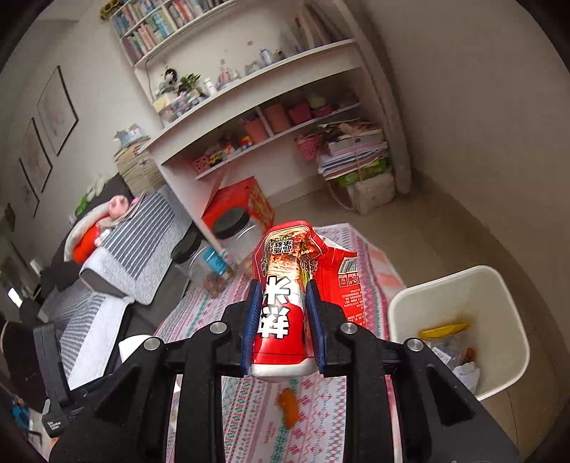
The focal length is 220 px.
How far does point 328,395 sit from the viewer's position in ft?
0.833

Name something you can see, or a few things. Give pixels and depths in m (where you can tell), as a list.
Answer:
- red noodle carton [285,303]: 0.102 m
- orange scrap [289,406]: 0.247 m
- white bin [499,285]

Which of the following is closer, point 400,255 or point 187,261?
point 187,261

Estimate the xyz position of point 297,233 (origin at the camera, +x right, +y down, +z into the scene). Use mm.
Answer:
(8, 0, 138)

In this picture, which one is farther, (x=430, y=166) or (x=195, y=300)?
(x=430, y=166)

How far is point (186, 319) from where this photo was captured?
535mm

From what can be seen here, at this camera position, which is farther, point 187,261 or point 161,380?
point 187,261

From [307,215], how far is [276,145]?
1.478 feet

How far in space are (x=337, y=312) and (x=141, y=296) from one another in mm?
969

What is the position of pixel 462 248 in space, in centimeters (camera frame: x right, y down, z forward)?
(61.3, 5.4, 57.9)

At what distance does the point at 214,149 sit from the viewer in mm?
1096

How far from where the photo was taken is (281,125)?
40.44 inches

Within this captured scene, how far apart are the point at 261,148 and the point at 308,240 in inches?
47.64

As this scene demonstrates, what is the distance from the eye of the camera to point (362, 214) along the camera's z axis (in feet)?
3.202

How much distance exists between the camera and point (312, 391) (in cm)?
26.9

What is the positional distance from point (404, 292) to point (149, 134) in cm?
147.6

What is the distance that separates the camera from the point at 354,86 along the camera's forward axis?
2.813 feet

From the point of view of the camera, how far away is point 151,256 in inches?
35.62
